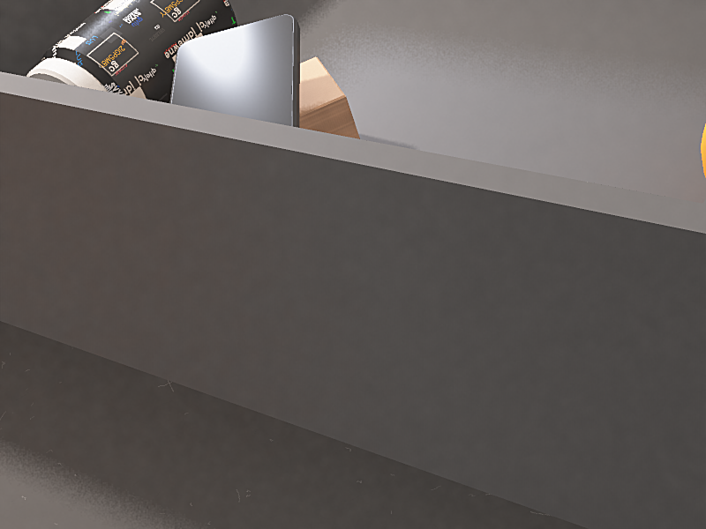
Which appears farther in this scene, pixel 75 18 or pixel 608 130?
pixel 75 18

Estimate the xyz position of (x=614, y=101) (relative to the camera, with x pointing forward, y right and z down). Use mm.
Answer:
(761, 142, -88)

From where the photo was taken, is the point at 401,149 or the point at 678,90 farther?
the point at 678,90

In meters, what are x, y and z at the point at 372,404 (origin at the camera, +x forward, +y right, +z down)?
(0.587, 0.008, 0.058)

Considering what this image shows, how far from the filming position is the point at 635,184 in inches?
27.65

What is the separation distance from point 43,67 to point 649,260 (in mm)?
485

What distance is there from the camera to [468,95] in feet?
2.643

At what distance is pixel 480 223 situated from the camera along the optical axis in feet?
1.525

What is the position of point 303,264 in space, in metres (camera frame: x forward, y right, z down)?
(0.547, -0.019, 0.000)

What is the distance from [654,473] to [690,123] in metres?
0.279

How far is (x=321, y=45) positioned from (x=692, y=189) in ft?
0.980

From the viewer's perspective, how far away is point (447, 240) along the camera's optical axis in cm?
48.2

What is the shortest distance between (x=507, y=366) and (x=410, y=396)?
0.215 feet

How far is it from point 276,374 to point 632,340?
0.205m

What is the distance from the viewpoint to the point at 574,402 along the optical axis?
0.501 m

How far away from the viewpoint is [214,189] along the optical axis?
549 millimetres

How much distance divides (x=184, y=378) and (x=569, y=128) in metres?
0.248

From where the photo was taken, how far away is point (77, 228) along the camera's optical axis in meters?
0.640

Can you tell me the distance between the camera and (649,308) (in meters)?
0.443

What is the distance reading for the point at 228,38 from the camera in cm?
75.8

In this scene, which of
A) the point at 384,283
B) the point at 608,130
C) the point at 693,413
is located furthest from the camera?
the point at 608,130

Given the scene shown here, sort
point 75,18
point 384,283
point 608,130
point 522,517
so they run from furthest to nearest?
1. point 75,18
2. point 608,130
3. point 522,517
4. point 384,283
